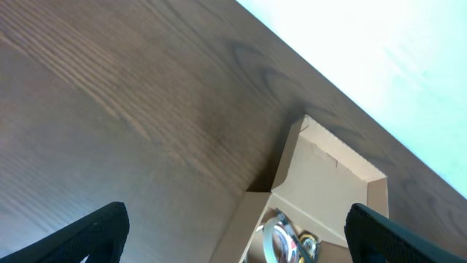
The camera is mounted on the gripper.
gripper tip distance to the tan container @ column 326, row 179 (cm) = 35.0
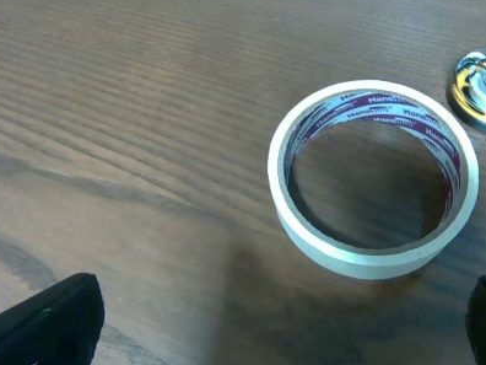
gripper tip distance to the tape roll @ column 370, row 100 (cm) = 12.7
